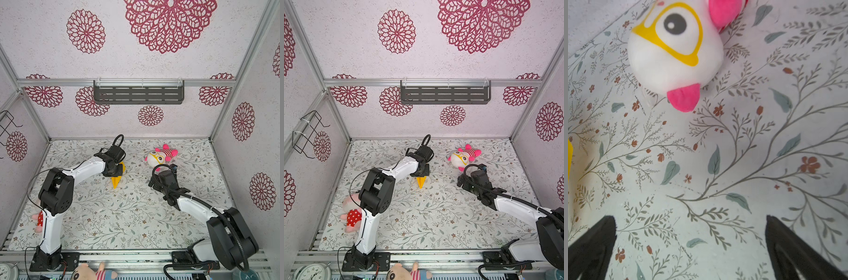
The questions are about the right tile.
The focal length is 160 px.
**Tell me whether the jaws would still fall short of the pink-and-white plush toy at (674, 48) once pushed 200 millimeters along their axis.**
no

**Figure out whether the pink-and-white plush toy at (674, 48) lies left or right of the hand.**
left

